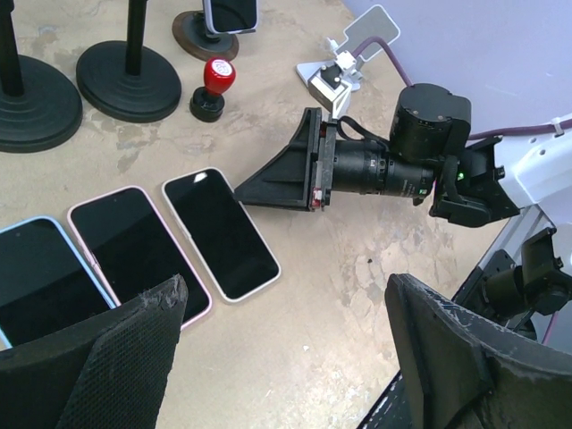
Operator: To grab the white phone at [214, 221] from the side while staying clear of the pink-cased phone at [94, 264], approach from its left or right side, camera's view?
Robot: Right.
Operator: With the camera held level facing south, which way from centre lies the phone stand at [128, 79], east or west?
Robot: East.
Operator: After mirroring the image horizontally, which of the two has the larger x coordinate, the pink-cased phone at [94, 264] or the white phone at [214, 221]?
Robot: The pink-cased phone.
